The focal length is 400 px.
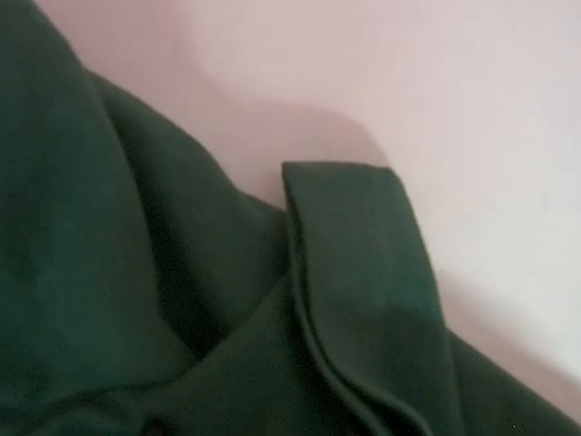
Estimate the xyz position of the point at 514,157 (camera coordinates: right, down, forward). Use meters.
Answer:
(0.061, -0.015, 0.119)

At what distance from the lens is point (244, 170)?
0.334 feet

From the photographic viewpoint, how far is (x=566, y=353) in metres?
0.124

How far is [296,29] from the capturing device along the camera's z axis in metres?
0.104

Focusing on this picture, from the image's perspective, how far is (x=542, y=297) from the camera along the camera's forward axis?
4.79 inches

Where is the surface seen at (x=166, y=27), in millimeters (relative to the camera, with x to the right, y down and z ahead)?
(-31, -43, 96)

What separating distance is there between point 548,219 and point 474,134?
1.24 inches

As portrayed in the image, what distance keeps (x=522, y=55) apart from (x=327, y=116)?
58 millimetres

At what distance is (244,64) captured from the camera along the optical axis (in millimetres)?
101

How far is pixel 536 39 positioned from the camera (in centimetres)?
12.1

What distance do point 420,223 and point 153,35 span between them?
8.2cm

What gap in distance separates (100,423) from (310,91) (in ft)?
0.292

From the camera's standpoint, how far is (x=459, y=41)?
115mm

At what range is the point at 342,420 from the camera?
0.295 ft
